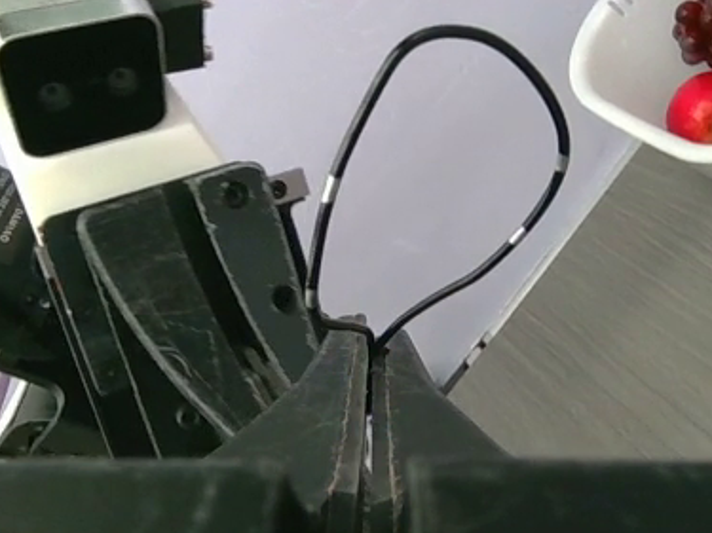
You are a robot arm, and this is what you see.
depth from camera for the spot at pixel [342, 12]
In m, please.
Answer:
About 0.663 metres
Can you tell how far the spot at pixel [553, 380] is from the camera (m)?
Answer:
About 0.662 metres
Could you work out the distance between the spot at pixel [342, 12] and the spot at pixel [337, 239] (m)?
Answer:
About 0.220 metres
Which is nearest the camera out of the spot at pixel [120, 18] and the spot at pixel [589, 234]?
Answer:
The spot at pixel [120, 18]
